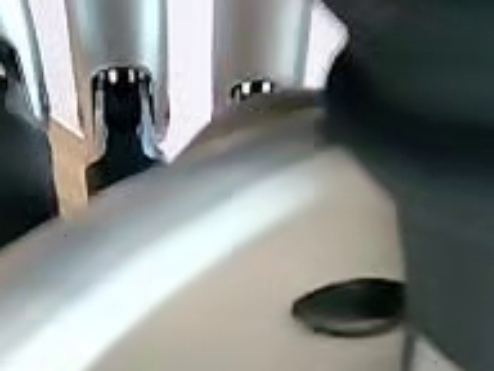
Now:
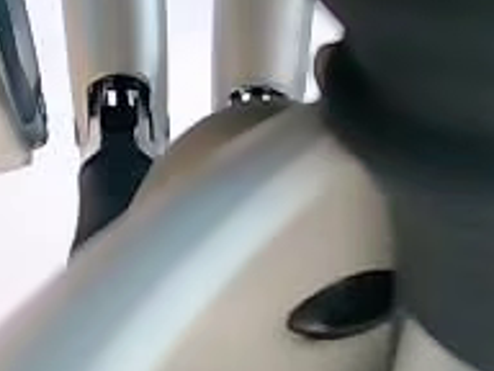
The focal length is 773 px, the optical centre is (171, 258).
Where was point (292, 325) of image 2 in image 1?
moved
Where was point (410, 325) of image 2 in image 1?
on the gripper
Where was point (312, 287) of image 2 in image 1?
moved
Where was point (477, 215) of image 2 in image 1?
on the gripper
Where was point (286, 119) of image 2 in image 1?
on the gripper
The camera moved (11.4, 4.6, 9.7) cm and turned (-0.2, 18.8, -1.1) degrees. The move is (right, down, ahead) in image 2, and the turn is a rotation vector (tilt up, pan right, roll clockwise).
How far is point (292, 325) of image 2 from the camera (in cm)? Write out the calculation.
Match in image 1: it moved, so can't triangulate
Estimated depth ~ 7.5 cm
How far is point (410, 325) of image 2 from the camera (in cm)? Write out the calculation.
Match in image 1: it moves with the camera, so can't triangulate
Estimated depth ~ 7.0 cm
